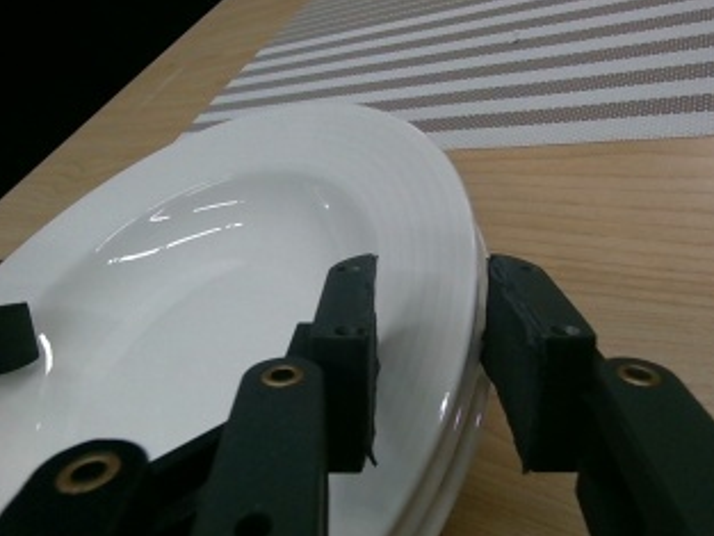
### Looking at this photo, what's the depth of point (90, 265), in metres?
approx. 0.209 metres

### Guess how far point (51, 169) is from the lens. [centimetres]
approx. 44.8 centimetres

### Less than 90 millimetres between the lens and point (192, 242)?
no

